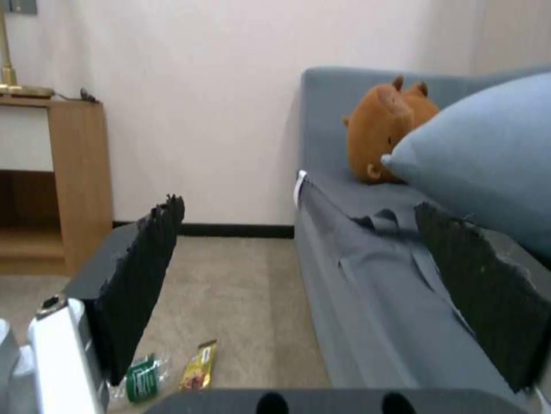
The spot at (x=373, y=43) sits 1.193 m from the camera.
The distance of the spot at (x=315, y=347) from the spot at (x=236, y=48) is about 0.927 m.
The distance from the camera to the spot at (x=236, y=48) is 1.166 m.
The camera is separated from the spot at (x=293, y=183) by 1.290 m.
The spot at (x=332, y=221) lies at roughly 0.553 m from the camera.
From where the picture was taken, the spot at (x=119, y=96) is about 1.168 m away.
The segment joining the spot at (x=332, y=221) and the spot at (x=119, y=96) has a length of 1.053 m.
